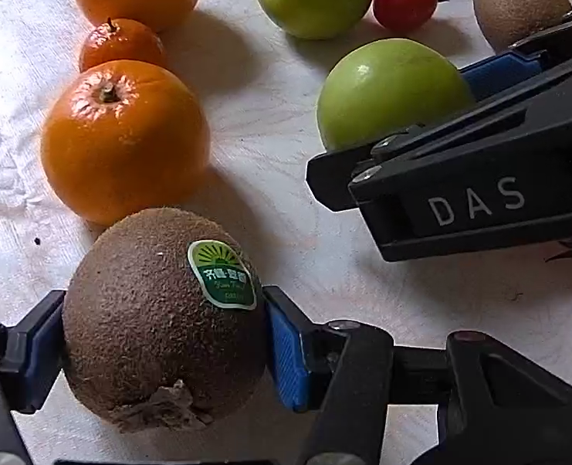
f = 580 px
Operator: Looking at this photo, what's the depth of the point at 401,378?
Robot: approximately 103 mm
Operator: Taking 190 mm as the threshold, is the point at 374,358 beyond it from the camera? Reply YES or NO.
Robot: NO
Operator: Need depth of the point at 543,281 from the camera.
Robot: approximately 192 mm
Operator: Let me know the depth of the point at 238,434.
Robot: approximately 156 mm
Operator: How far is the point at 545,258 from where the picture was taken?
Robot: approximately 196 mm
Operator: Is the point at 323,12 or is the point at 354,419 the farther one from the camera?
Robot: the point at 323,12
